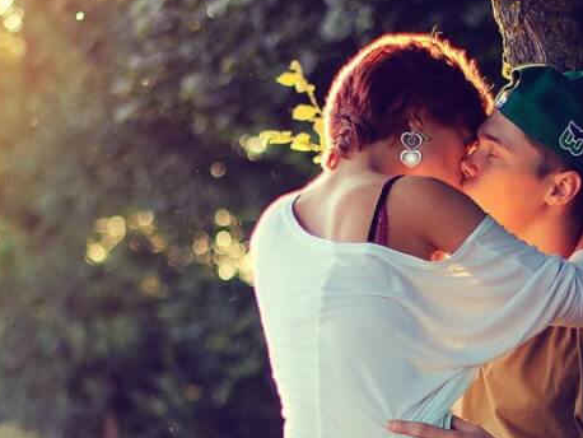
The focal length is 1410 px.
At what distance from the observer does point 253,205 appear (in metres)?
11.9

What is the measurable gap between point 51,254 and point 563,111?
39.5 feet

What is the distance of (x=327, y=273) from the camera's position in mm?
3080

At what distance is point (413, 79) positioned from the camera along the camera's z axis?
3.26 meters

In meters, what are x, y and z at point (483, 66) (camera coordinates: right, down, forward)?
(1.16, -0.92, 8.69)

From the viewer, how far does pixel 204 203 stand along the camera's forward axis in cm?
1291

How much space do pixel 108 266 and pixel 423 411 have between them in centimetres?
1223

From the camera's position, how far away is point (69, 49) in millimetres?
13647

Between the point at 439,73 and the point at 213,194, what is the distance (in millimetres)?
9444

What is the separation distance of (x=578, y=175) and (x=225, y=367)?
1155cm

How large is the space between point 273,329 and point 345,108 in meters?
0.54

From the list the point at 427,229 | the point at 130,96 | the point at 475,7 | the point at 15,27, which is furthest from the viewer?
the point at 15,27

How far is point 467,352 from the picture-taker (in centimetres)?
311

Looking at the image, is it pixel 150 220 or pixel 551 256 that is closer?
pixel 551 256

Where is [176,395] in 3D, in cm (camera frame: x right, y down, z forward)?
(-124, 189, 1505)

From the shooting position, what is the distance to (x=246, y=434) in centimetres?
1563

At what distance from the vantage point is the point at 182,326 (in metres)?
14.9

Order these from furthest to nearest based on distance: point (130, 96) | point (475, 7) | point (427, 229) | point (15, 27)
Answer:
point (15, 27) > point (130, 96) > point (475, 7) > point (427, 229)

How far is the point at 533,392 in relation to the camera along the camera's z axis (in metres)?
3.62

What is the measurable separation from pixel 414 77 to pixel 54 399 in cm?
1251

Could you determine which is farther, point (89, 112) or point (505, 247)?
point (89, 112)

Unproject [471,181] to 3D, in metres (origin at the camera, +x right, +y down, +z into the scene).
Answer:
(0.45, -0.09, 3.60)

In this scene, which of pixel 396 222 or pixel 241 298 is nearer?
pixel 396 222
